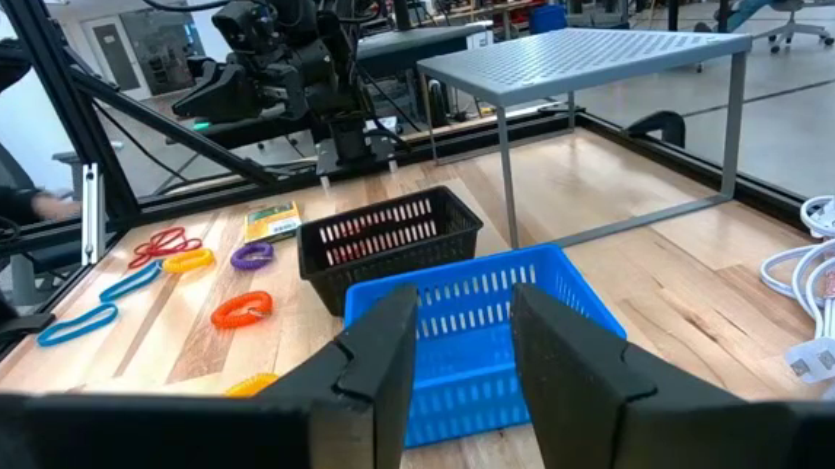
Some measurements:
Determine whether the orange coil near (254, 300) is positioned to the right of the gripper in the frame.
No.
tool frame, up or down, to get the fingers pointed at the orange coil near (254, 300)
Down.
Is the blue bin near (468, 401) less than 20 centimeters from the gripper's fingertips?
Yes.
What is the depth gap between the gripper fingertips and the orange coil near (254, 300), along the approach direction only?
Approx. 0.299 meters.
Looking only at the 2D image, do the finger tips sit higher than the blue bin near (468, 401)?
Yes.
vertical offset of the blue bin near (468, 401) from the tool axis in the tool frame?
Down 0.123 meters.
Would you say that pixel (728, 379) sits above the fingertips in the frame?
No.
